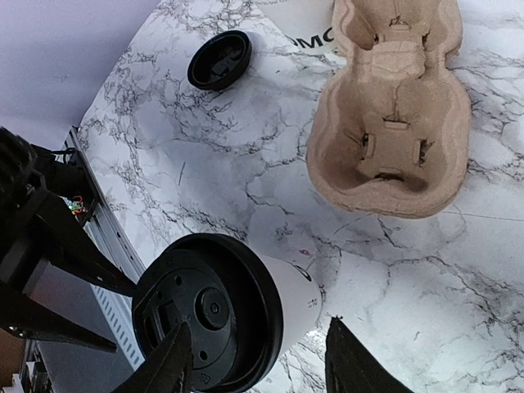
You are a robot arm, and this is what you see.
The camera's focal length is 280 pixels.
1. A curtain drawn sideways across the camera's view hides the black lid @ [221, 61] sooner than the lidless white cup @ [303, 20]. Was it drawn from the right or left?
left
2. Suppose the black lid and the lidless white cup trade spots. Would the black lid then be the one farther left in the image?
no
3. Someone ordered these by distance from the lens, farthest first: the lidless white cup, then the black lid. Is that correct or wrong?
wrong
